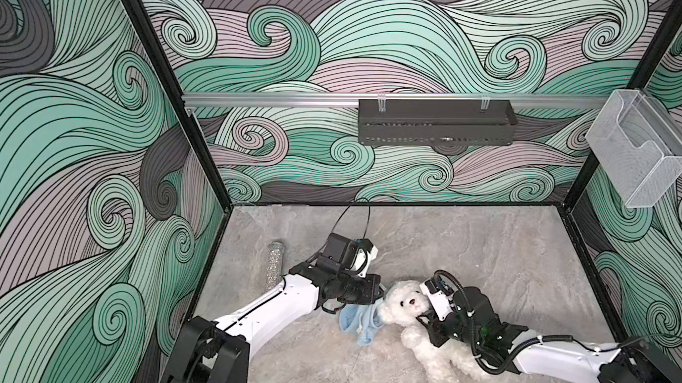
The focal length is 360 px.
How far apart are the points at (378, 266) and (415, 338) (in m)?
0.326
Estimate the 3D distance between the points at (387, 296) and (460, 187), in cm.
53.4
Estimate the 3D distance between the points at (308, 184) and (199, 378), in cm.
86.1
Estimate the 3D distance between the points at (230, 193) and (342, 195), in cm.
39.1
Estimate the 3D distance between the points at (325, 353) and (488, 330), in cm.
42.7
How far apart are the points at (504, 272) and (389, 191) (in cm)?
46.3
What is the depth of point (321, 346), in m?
0.913
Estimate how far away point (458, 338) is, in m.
0.749
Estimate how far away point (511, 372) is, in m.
0.645
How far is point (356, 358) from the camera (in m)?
0.893
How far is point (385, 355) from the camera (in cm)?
89.6
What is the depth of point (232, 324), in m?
0.480
